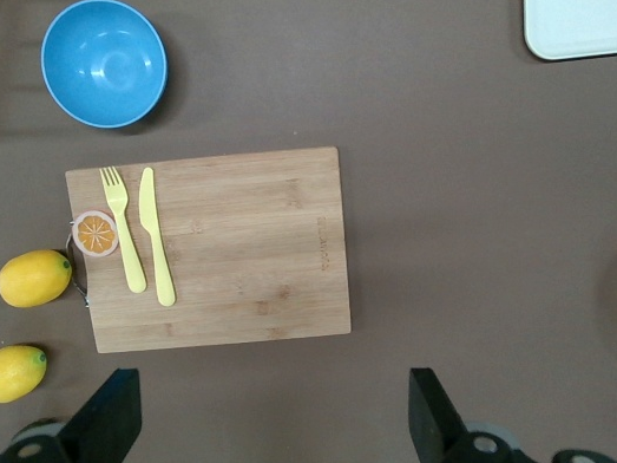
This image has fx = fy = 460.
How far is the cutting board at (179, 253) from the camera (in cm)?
58.0
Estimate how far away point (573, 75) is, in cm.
54.6
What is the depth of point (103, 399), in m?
0.127
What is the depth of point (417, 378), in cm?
14.1
